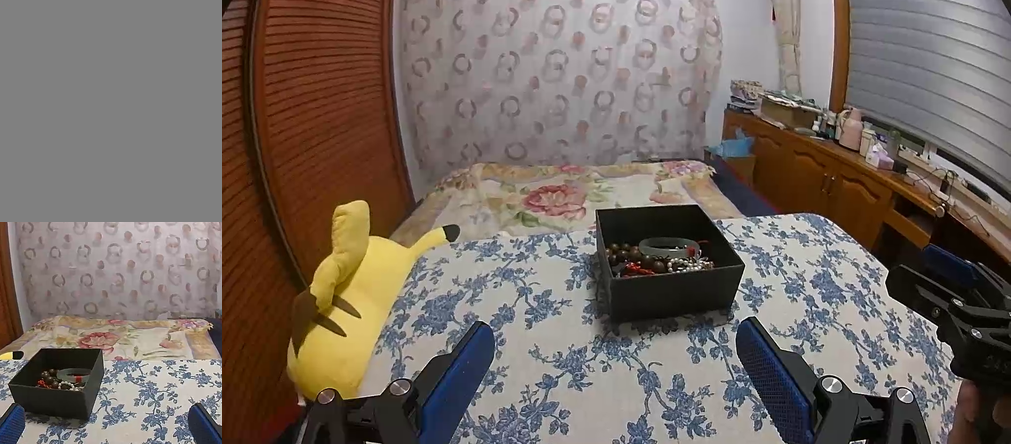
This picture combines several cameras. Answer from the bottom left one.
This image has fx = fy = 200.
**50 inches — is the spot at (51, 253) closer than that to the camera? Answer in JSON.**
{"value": false}

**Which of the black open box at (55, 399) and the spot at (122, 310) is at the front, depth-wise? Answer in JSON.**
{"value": "black open box at (55, 399)"}

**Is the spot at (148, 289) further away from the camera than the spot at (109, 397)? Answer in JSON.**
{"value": true}

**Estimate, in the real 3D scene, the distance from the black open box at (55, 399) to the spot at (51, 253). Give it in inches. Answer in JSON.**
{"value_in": 84.0}

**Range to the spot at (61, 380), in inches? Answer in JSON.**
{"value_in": 13.1}

